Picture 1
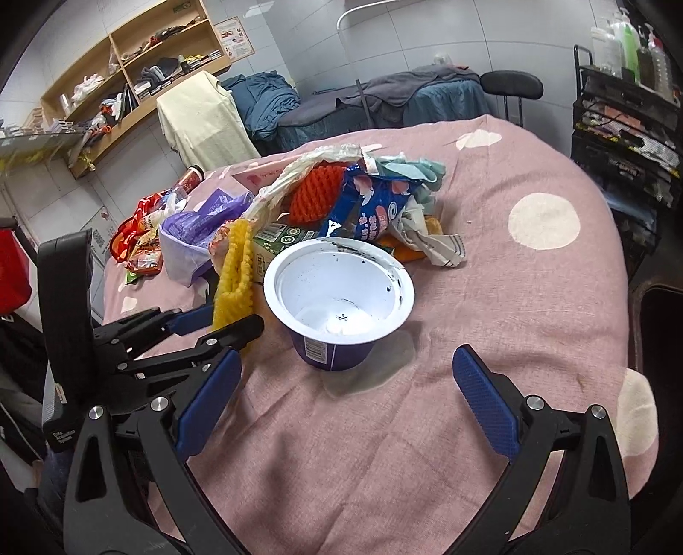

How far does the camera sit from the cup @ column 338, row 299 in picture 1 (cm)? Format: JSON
{"estimate_cm": 18.3}

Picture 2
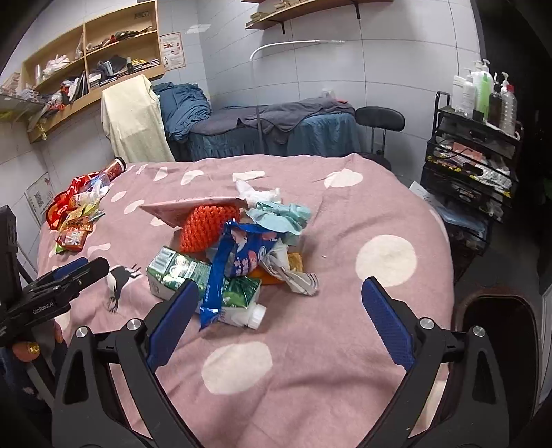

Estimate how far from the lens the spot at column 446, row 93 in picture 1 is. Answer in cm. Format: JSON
{"estimate_cm": 78.3}

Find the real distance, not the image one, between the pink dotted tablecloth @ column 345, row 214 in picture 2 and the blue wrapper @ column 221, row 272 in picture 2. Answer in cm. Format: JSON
{"estimate_cm": 17.0}

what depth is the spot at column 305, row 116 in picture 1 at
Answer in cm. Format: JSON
{"estimate_cm": 130.9}

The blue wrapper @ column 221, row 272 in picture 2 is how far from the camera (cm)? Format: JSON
{"estimate_cm": 19.9}

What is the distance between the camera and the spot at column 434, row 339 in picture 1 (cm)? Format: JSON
{"estimate_cm": 15.0}

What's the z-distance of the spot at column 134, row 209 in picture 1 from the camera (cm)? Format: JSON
{"estimate_cm": 159.3}

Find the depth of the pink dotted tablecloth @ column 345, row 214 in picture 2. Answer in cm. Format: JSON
{"estimate_cm": 26.8}

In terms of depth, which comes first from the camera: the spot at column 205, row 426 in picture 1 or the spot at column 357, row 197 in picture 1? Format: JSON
{"estimate": "spot at column 205, row 426 in picture 1"}

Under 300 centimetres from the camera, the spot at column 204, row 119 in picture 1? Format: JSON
{"estimate": true}

